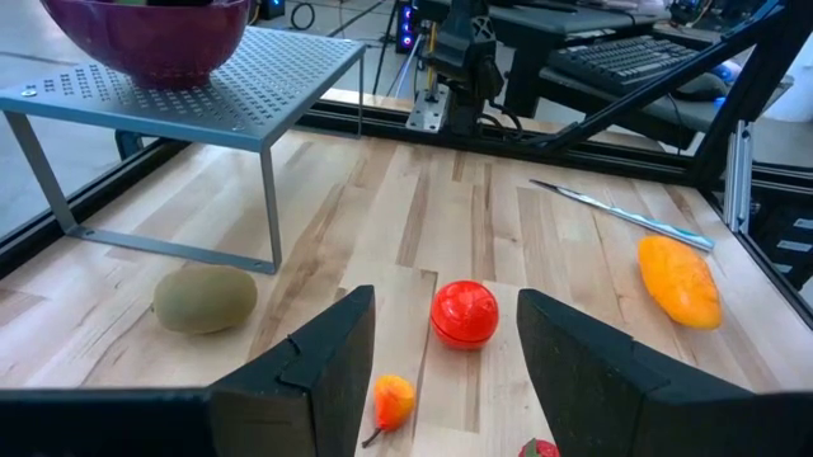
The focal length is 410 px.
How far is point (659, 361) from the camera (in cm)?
6.7
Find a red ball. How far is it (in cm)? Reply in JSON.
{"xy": [464, 305], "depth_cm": 31.7}
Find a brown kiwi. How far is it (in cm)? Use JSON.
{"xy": [205, 298], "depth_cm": 29.5}
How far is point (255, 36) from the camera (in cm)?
51.9
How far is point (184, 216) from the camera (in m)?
0.433
